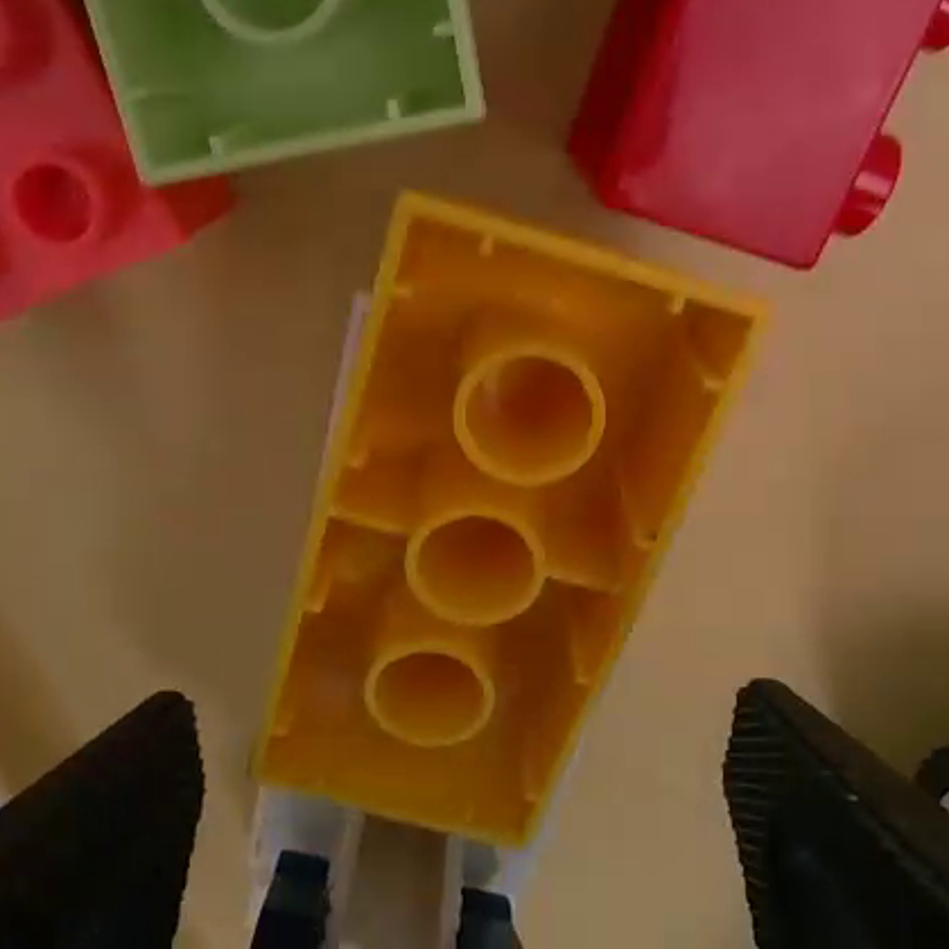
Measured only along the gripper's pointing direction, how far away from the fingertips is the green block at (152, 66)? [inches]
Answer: 0.6 inches
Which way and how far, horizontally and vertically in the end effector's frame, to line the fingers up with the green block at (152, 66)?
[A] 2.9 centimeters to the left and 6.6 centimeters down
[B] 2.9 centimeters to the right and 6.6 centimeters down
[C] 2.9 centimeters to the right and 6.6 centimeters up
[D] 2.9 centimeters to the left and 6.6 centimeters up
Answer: D
